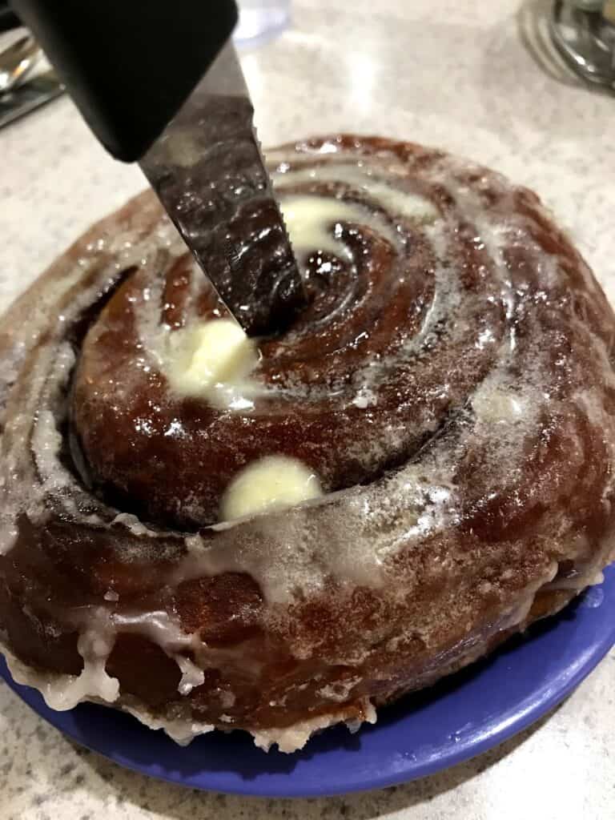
How long would a straight line from the knife blade located at (228, 200) to the pooled butter on pastry located at (269, 487) be? Measure in cm.
8.4 cm
how far away is the knife blade located at (228, 200) from the camera in this shot
Measure in cm.
35.1 cm
Along the viewing direction, how far away is the pooled butter on pastry located at (269, 487)? Measure in cm.
36.4 cm
Checking: how far is the spot at (252, 494) from my camera right now? Measure in cm.
36.4 cm
How far off is the spot at (519, 425) from the spot at (466, 566)? Measure in cm.
4.5 cm
